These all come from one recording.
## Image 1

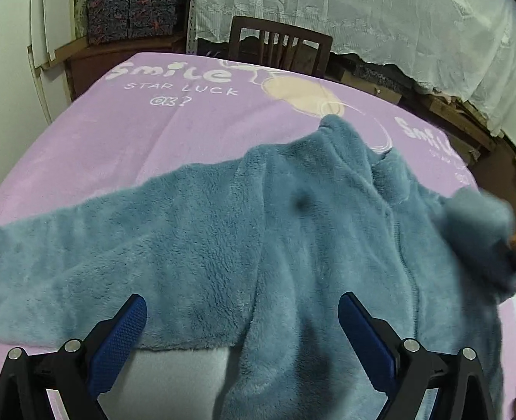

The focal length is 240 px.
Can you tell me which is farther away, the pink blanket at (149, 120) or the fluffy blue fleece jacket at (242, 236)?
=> the pink blanket
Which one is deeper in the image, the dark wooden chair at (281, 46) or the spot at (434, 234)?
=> the dark wooden chair at (281, 46)
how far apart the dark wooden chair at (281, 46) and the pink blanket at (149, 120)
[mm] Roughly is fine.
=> 615 mm
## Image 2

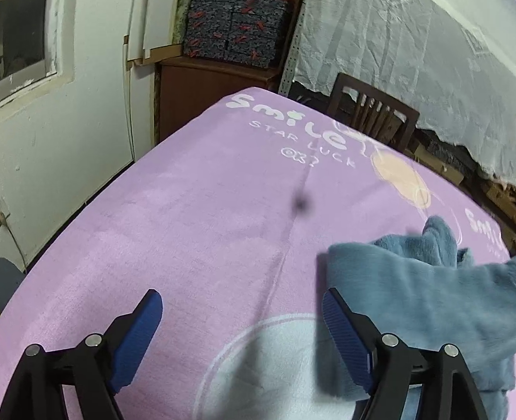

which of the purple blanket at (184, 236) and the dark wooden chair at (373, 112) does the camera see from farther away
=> the dark wooden chair
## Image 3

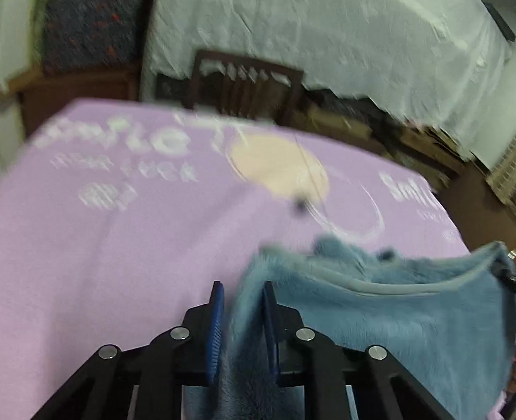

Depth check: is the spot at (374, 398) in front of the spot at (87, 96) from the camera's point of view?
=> yes
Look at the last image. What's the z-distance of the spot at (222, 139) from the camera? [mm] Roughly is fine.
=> 329 mm
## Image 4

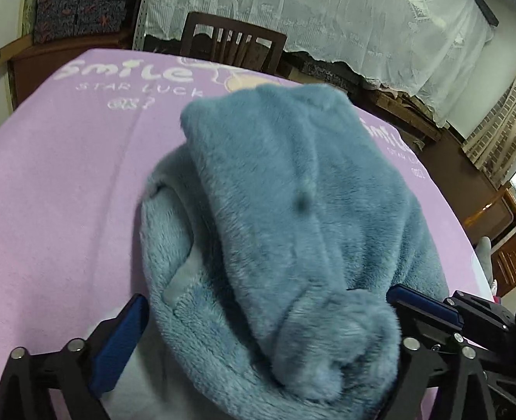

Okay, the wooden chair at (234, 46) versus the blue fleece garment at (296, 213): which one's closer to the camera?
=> the blue fleece garment
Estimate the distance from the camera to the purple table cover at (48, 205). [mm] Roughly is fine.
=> 121 mm
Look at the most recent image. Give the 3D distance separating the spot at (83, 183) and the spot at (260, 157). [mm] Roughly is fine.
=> 139 mm
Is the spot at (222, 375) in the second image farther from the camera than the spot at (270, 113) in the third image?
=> no
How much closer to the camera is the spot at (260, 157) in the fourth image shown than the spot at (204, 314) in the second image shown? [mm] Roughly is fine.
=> 43 mm
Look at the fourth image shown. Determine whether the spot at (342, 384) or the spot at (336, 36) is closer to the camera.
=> the spot at (342, 384)
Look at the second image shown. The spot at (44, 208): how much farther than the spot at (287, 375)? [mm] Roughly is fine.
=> 528 mm
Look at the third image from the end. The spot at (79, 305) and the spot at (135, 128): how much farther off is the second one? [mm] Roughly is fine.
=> 954 mm
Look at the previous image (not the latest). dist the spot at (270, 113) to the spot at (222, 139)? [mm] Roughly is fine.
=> 482 mm
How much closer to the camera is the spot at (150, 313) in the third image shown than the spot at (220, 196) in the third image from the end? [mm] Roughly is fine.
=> 100 mm
